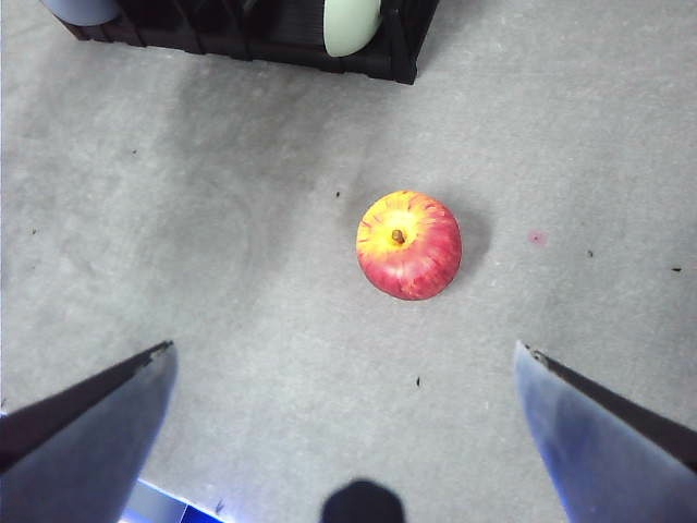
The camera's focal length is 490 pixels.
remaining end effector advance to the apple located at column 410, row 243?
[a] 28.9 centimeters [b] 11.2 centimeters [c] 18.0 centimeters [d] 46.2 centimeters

[c] 18.0 centimeters

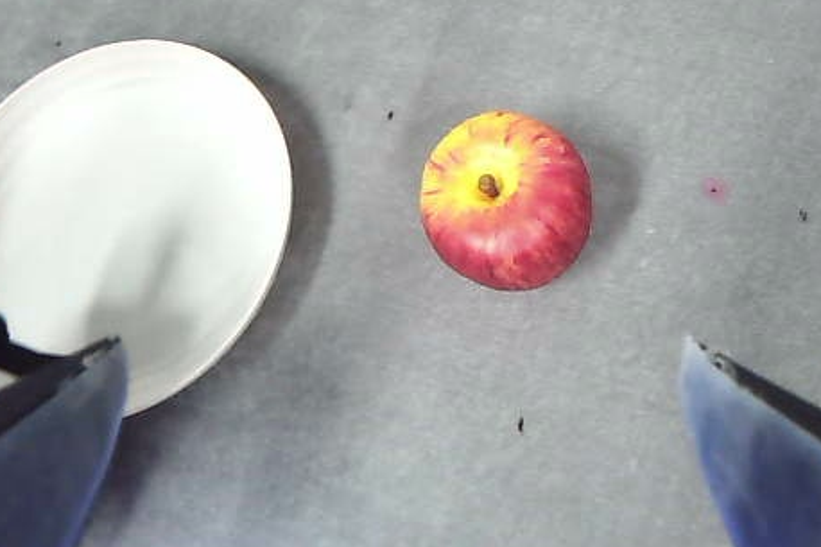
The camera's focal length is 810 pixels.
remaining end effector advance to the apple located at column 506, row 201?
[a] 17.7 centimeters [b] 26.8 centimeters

[a] 17.7 centimeters

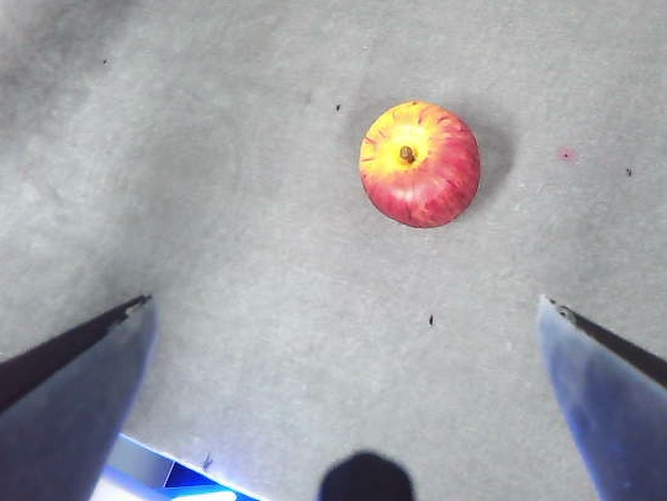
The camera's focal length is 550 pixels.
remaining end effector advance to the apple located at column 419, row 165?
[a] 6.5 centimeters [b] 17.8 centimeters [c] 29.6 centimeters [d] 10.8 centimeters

[b] 17.8 centimeters

